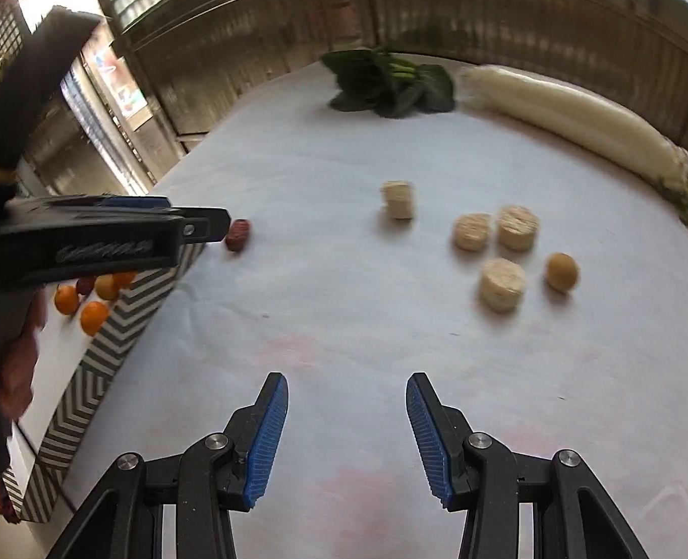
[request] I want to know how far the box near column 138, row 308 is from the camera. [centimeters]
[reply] Roughly 20.1 centimeters
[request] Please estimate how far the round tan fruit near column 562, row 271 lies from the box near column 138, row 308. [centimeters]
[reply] Roughly 29.9 centimeters
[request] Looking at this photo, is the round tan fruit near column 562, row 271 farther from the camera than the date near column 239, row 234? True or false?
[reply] False
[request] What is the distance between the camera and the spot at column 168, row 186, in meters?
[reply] Roughly 0.333 meters
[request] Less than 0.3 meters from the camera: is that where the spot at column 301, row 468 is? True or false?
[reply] True
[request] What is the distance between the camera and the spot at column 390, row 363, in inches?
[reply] Roughly 6.6 inches
